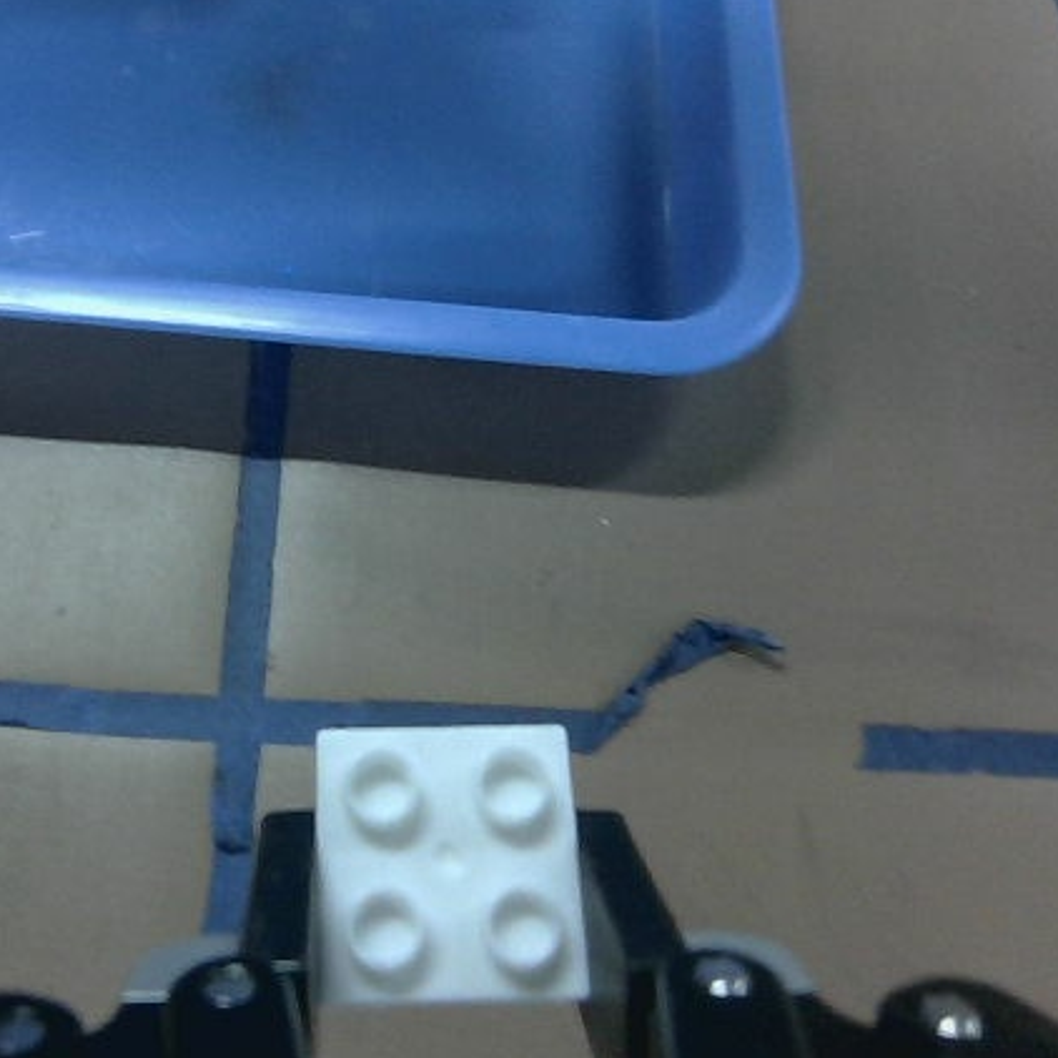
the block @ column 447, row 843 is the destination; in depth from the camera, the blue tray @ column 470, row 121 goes closer
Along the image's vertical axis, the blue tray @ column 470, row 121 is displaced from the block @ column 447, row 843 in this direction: up.
